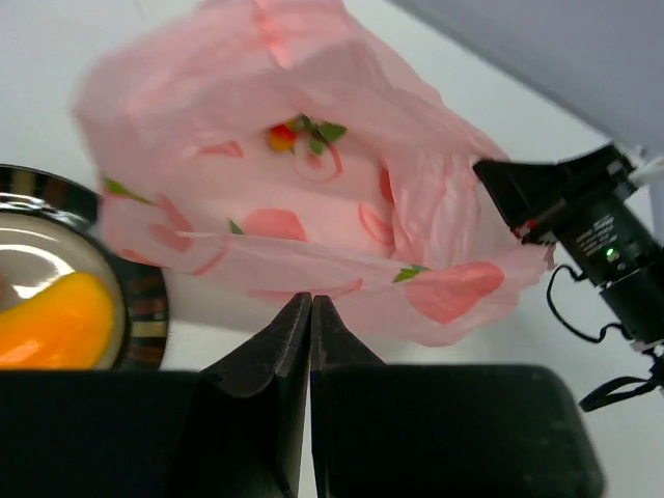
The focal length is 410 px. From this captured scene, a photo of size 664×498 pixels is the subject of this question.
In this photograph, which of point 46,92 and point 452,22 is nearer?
point 46,92

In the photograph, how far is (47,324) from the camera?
0.855ft

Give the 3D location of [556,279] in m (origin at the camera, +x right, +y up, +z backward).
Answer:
(0.326, -0.035, -0.574)

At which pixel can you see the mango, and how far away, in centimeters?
(57, 324), 26.3 centimeters

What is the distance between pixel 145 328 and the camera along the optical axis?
0.303m

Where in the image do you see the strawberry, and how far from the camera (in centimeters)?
[280, 136], 40.0 centimeters

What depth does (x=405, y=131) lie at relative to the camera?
14.87 inches

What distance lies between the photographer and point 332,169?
433 millimetres

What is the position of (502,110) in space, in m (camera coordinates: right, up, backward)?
(0.261, 0.216, -0.601)

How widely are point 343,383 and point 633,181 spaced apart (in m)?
0.359

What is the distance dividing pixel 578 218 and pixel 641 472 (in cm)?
48.8

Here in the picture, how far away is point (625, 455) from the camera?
1.826ft

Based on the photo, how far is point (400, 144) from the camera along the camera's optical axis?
400 mm

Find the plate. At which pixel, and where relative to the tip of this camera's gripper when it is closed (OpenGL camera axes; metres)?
(147,311), offset (-0.131, -0.026, -0.157)

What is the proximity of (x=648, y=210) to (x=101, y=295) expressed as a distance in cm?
89.0

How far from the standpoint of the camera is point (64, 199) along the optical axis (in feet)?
0.964

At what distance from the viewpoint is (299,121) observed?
41.1 centimetres

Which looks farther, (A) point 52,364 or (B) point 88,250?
(B) point 88,250
